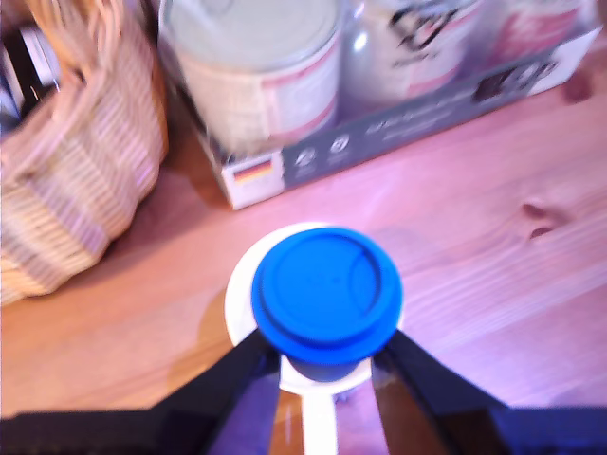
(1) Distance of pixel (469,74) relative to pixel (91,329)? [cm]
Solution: roughly 31.3cm
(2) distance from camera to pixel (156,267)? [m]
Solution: roughly 0.297m
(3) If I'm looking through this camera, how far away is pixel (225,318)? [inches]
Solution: roughly 11.0in
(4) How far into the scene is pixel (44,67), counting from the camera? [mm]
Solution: roughly 300mm
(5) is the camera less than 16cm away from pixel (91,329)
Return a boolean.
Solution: false
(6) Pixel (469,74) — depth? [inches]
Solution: roughly 12.3in
